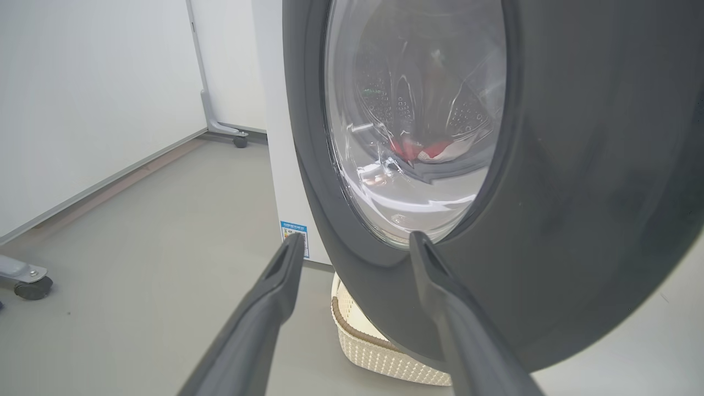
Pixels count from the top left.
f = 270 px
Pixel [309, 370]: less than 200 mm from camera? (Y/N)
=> N
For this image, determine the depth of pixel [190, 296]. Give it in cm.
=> 51.4 cm
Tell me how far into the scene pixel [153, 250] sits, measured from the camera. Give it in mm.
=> 581 mm
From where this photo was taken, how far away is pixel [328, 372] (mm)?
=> 434 mm
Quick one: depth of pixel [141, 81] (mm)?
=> 773 mm
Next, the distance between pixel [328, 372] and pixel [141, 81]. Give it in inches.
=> 37.1 in
